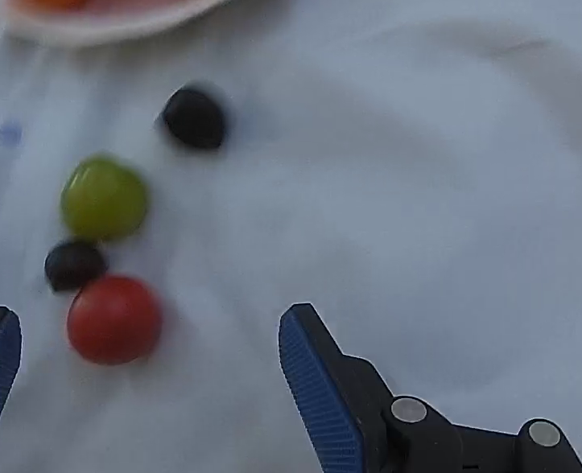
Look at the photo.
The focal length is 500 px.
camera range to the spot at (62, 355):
17.0cm
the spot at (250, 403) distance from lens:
15.8cm
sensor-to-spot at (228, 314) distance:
16.4cm
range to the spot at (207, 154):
17.4cm
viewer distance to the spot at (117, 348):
15.6cm
